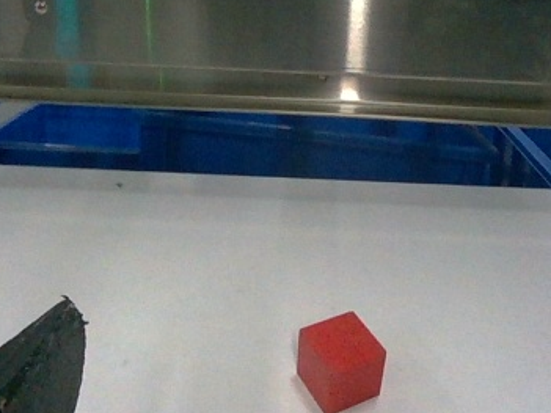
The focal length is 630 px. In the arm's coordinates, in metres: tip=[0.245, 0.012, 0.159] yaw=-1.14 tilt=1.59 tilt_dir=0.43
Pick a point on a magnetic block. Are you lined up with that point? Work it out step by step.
Magnetic block: pixel (339, 361)
Where the gripper would land if lowered straight down: below the image
Error right in the image ≈ 0.022 m
Error up in the image ≈ 0.162 m
Image right, in the arm's axes = (cos(yaw), sin(yaw)) = (cos(-1.14), sin(-1.14)) = (0.418, -0.909)
Image up, in the arm's axes = (-sin(yaw), cos(yaw)) = (0.909, 0.418)
Move = error right · image right + error up · image up = 0.022 · (0.418, -0.909) + 0.162 · (0.909, 0.418) = (0.156, 0.048) m
New position = tip + move = (0.245, 0.012) + (0.156, 0.048) = (0.401, 0.060) m
Distance to move = √(0.156² + 0.048²) = 0.163 m
Lined up (within 0.02 m)? 0.163 ≥ 0.02, so no
